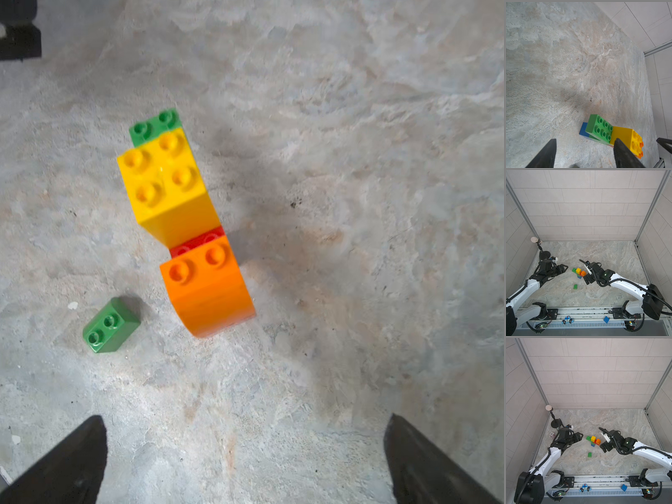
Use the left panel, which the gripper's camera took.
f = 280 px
point 359,67 depth (from camera): 0.30 m
distance from point 240,107 to point 123,236: 0.17 m
camera proximity point 240,107 vs point 79,18: Point 240,107
